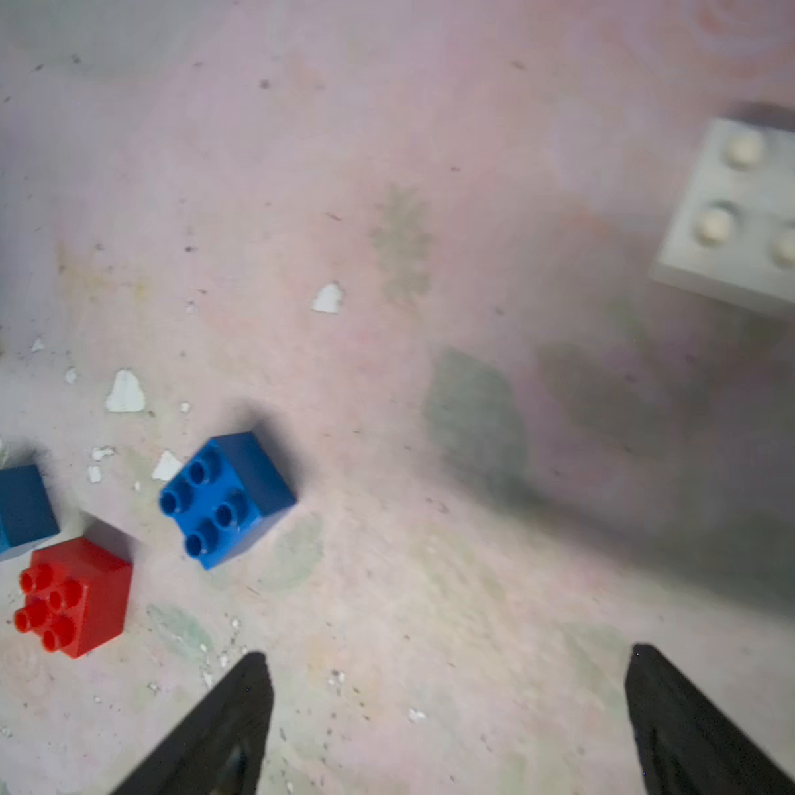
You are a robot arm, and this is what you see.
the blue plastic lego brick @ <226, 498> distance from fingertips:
3.5 in
